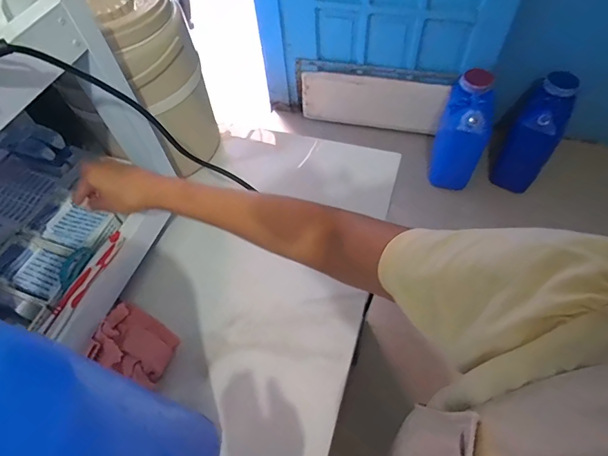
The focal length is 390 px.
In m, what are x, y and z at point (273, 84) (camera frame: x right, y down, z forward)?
(-0.153, -0.728, 1.968)

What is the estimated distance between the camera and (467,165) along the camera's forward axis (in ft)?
5.72

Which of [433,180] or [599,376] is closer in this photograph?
[599,376]

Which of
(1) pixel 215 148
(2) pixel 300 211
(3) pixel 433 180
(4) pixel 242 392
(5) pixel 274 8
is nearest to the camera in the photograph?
(2) pixel 300 211

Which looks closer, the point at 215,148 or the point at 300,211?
the point at 300,211

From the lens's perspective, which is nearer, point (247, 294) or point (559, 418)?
point (559, 418)

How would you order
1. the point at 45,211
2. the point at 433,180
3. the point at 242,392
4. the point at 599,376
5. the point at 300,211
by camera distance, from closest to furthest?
the point at 599,376 < the point at 300,211 < the point at 242,392 < the point at 45,211 < the point at 433,180

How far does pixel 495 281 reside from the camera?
0.778 ft

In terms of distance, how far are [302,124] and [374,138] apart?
40.2 centimetres

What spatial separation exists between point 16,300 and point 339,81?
1660mm

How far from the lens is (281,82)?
1924 millimetres

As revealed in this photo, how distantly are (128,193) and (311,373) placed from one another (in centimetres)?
33.0

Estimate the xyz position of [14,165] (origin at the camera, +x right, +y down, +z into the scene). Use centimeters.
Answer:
(-47.4, -10.2, 63.5)

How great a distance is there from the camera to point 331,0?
153.9 cm

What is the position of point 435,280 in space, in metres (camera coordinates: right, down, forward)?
(0.091, 0.036, 0.268)

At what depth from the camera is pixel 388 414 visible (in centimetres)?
130.5

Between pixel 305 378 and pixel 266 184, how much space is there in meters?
0.38

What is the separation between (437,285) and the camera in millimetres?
267

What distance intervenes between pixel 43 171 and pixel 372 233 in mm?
552

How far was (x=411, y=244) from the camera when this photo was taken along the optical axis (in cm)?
31.3

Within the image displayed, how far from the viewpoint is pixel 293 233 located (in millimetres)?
405

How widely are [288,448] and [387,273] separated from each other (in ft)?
1.01

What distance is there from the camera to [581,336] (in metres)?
0.19
